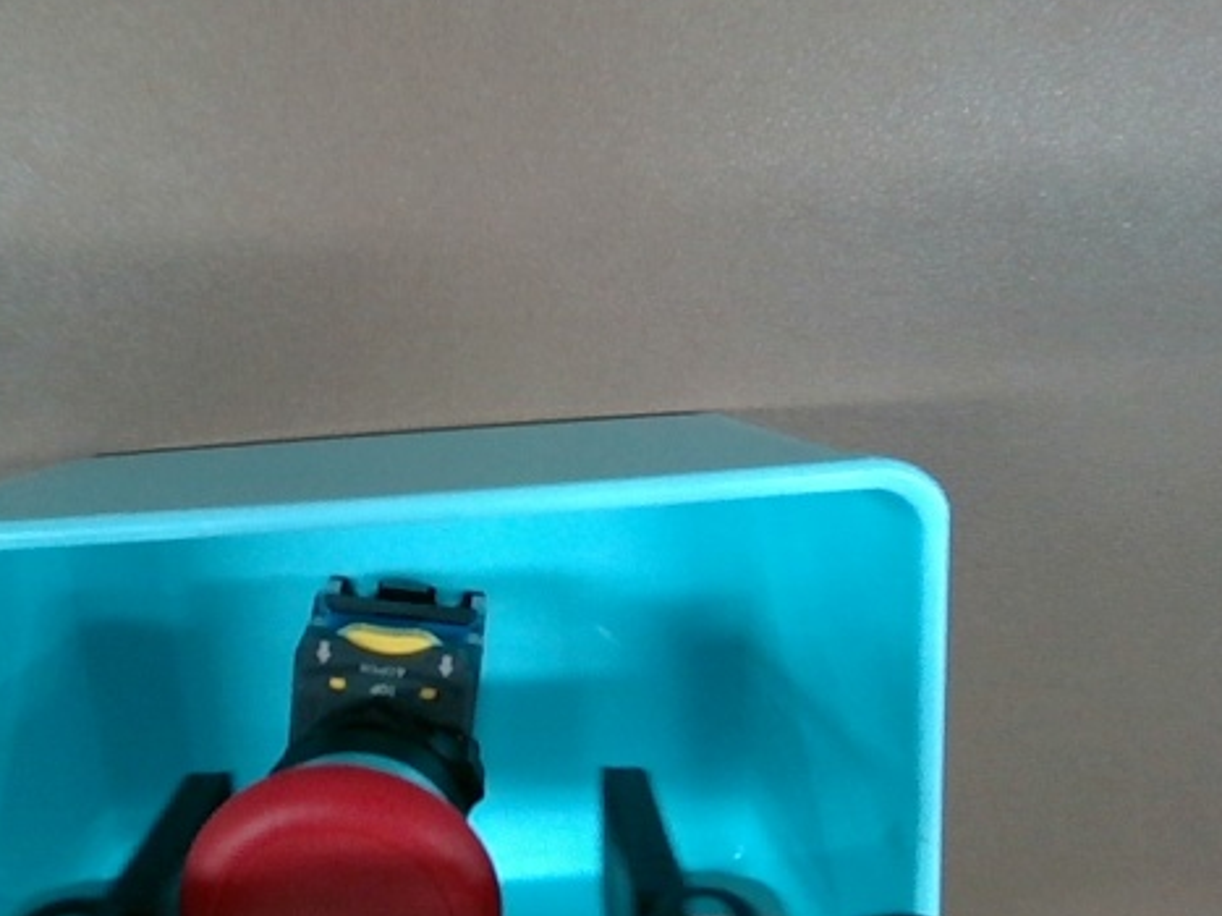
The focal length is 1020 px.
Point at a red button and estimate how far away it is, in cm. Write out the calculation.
Pixel: (344, 904)
Opposite edges: (181, 909), (498, 909)
Size in the image = 498 - 181 = 317 px
Real size ~ 3.7 cm
Depth = focal length * real size / size in the image = 1020 * 3.7 / 317 = 11.9 cm
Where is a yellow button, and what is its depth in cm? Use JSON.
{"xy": [396, 642], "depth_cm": 15.2}
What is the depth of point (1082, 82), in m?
0.171
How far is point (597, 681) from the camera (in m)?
0.192
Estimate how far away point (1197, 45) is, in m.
0.170
